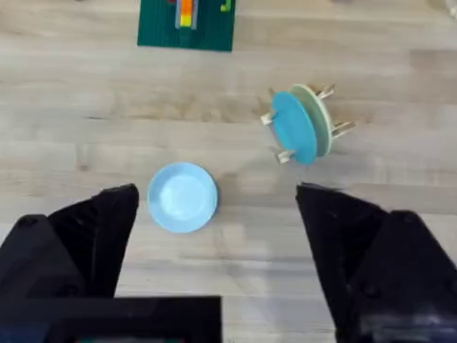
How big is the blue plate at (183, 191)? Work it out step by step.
True size ≈ 11.3 cm
Edge pixels: (181, 163), (181, 232)
Apparent size = 232 − 163 = 69 px
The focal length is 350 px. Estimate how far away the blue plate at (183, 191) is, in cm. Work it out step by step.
Depth = focal length × true size / apparent size = 350 × 11.3 / 69 = 57.3 cm
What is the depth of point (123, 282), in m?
0.570
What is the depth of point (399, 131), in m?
0.574
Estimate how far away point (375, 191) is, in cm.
57.0
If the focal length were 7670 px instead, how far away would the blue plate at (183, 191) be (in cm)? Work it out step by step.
Depth = focal length × true size / apparent size = 7670 × 11.3 / 69 = 1256.1 cm
